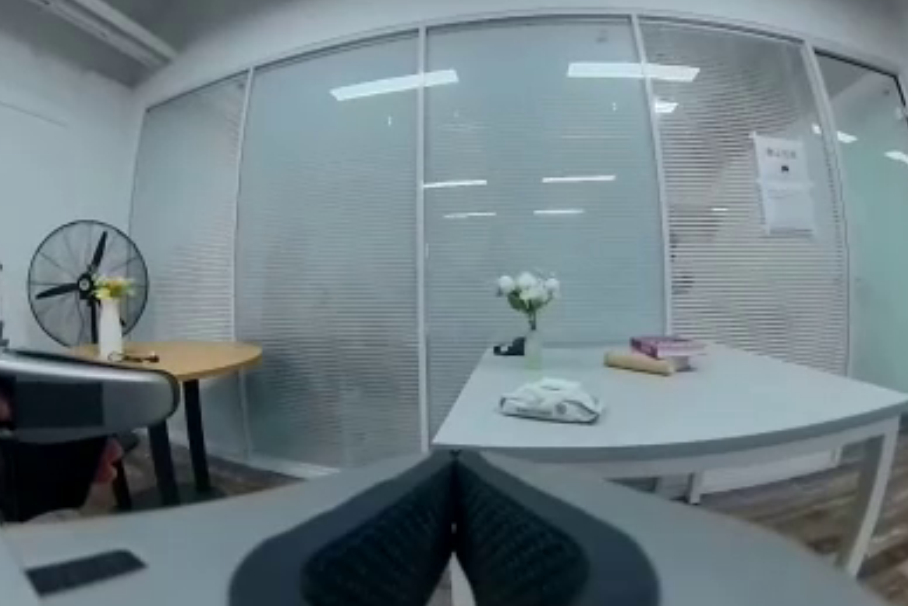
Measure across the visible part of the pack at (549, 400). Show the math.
Actual size: about 18.6 cm
Endpoints: (501, 400), (597, 400)
Size in the image = 597 - 501 = 96 px
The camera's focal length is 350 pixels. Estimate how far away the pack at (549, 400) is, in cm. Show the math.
Depth = focal length * actual size / size in the image = 350 * 18.6 / 96 = 67.8 cm
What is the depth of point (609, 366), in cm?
107.4
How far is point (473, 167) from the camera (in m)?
1.62
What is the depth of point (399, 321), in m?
1.66
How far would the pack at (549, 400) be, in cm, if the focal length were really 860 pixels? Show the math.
Depth = focal length * actual size / size in the image = 860 * 18.6 / 96 = 166.6 cm
